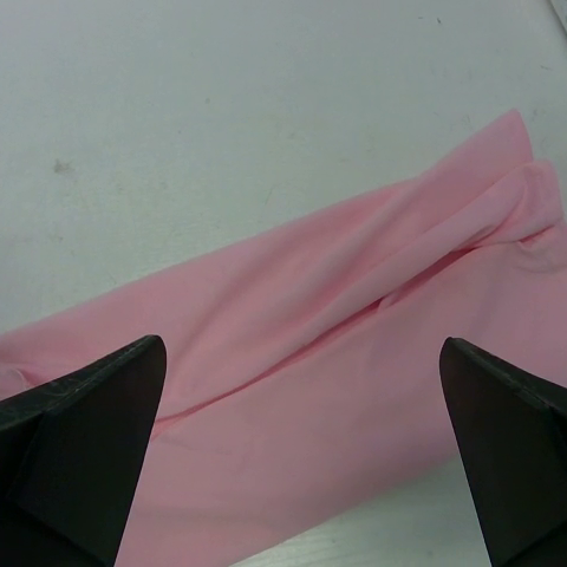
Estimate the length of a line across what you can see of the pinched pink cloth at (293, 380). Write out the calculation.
Real size ≈ 21.3 cm
Opposite edges: (235, 245), (348, 507)
Size in pixels = √((348 - 235)² + (507 - 245)²) = 285 px
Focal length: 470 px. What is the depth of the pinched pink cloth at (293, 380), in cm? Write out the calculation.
Distance = focal length · real size / size in pixels = 470 · 21.3 / 285 = 35.1 cm
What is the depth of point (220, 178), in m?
0.395
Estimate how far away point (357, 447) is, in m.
0.332
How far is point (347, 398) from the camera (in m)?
0.339
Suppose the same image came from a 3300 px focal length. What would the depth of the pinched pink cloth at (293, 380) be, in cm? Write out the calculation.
Distance = focal length · real size / size in pixels = 3300 · 21.3 / 285 = 246.6 cm
